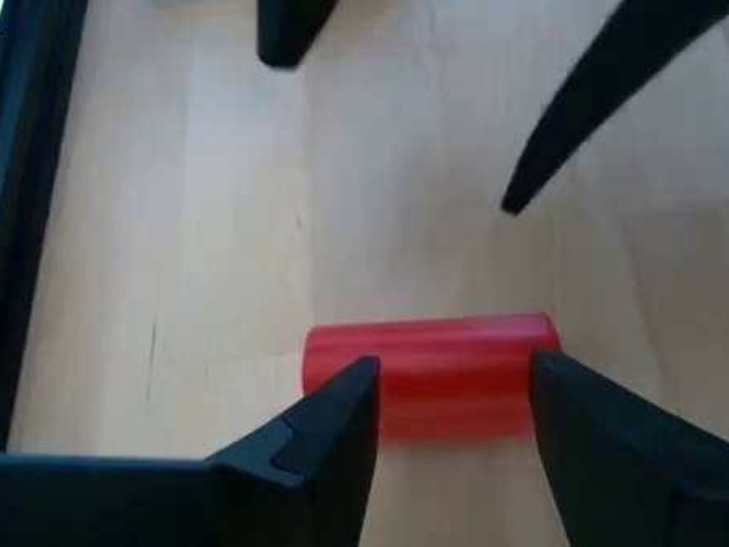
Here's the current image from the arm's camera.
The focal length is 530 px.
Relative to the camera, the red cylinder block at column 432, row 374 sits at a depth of 4.7 in.
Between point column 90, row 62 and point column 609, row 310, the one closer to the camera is point column 609, row 310.
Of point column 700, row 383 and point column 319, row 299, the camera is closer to point column 700, row 383.
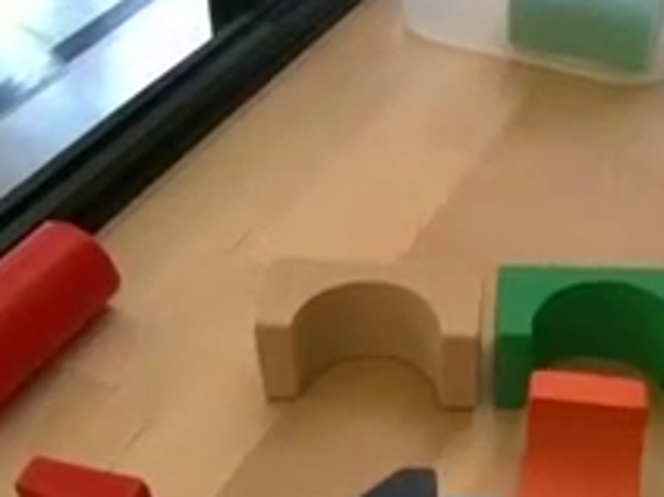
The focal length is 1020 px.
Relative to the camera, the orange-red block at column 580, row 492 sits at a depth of 9.5 in.
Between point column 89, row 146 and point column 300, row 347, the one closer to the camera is point column 300, row 347.
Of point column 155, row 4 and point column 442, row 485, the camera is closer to point column 442, row 485.
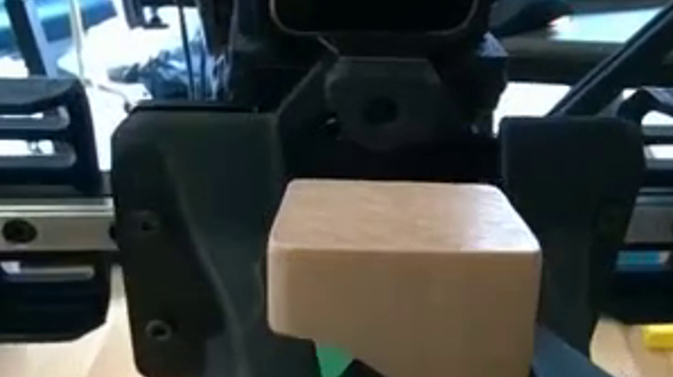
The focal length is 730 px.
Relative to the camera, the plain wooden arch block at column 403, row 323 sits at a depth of 3.1 in.
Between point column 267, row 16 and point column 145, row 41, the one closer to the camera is point column 267, row 16.
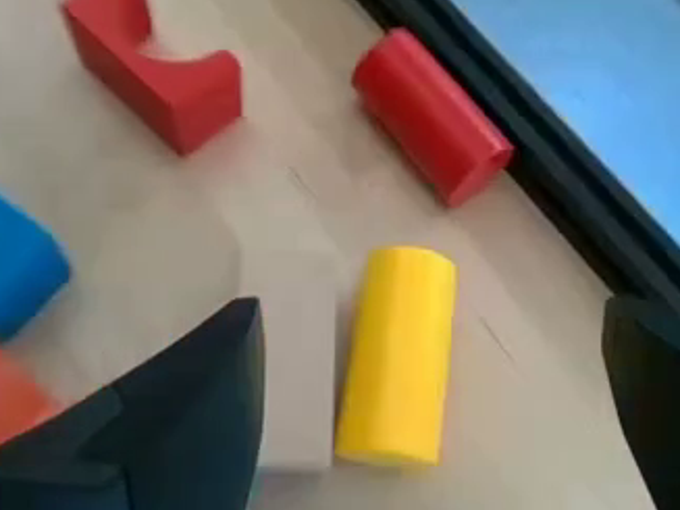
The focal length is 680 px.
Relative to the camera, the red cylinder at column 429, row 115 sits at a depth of 9.1 in.
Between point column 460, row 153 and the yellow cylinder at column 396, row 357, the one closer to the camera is the yellow cylinder at column 396, row 357.
